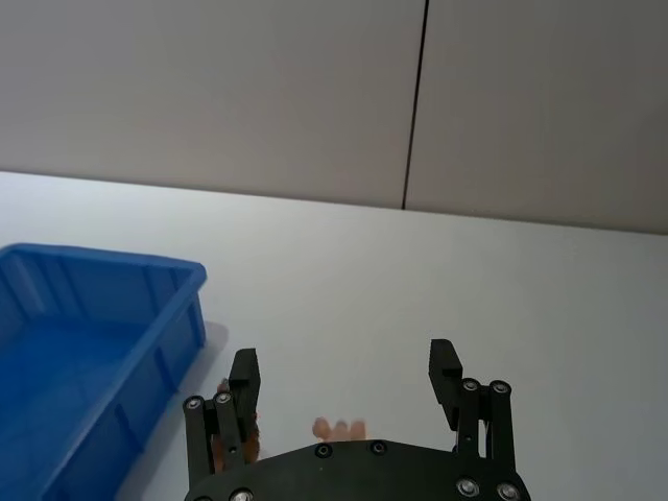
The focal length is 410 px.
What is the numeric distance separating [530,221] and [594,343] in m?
0.224

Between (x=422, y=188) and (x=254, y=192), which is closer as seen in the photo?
(x=422, y=188)

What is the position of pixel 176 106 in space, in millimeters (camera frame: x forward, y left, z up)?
(532, 202, 188)

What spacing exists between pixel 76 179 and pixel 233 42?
33.4 cm

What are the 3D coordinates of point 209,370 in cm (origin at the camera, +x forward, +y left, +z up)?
(32.7, 9.8, -9.5)

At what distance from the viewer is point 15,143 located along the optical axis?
0.599 m

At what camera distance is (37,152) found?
0.602 meters

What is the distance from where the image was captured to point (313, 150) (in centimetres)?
53.6

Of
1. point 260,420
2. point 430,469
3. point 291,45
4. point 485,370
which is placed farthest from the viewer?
point 291,45

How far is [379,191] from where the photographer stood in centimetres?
55.2

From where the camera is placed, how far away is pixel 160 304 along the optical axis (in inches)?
13.58

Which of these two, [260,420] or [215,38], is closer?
[260,420]

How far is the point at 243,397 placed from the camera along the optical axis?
154 mm

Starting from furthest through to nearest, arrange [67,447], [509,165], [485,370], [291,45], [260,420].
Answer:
1. [509,165]
2. [291,45]
3. [485,370]
4. [260,420]
5. [67,447]

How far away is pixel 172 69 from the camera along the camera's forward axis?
504mm

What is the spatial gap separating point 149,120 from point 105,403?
0.435 meters

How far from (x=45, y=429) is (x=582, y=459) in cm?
36.3

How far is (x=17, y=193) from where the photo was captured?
0.568 meters

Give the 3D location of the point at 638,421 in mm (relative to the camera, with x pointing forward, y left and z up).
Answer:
(295, -221, -123)

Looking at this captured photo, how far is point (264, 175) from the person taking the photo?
1.863ft

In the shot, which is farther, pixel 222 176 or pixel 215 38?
pixel 222 176

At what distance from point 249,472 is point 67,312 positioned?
337 mm

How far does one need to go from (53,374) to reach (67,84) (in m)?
0.406
